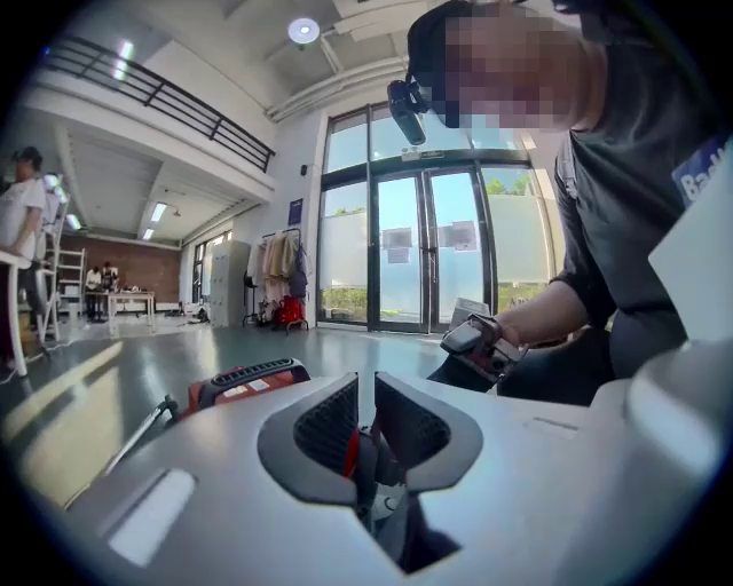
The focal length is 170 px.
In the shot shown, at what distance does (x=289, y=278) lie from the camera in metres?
2.314

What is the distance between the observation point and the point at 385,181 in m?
2.494

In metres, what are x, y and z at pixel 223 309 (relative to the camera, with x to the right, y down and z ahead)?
(-2.610, 0.374, 2.661)

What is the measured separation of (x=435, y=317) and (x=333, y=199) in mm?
2555

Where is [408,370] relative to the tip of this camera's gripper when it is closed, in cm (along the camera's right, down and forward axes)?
(30.7, 54.7, 108.5)

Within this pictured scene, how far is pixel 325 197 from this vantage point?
9.487 ft

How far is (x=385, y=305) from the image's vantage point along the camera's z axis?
8.138ft

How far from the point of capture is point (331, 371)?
1173 mm

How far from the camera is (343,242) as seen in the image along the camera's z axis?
2.734 metres

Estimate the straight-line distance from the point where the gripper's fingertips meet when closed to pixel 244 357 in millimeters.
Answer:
1647

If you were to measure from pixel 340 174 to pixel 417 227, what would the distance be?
167.9cm

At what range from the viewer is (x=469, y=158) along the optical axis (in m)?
1.983

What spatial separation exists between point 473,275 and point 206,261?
281.58 inches

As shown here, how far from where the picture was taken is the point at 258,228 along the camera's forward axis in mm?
3013

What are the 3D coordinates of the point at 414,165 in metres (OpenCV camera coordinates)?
(0.746, -1.922, 2.294)

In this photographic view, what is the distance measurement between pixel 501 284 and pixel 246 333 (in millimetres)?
3465

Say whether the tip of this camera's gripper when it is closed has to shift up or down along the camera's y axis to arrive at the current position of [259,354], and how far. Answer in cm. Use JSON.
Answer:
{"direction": "down", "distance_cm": 54.6}

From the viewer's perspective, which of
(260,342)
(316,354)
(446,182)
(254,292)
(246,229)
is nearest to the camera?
(316,354)

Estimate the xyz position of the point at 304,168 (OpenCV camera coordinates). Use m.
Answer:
(-1.095, -2.149, 2.622)

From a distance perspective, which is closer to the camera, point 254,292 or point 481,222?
point 481,222

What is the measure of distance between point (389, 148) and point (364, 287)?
2.405 meters

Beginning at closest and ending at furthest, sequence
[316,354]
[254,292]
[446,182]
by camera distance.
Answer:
[316,354] < [446,182] < [254,292]

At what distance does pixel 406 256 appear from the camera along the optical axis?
7.813 ft

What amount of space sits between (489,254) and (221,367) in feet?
10.028

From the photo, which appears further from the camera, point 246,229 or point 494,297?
point 246,229

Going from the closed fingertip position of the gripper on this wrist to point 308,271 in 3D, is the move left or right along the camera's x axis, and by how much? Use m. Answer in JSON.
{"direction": "left", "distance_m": 0.814}

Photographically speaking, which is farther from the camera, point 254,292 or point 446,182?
point 254,292
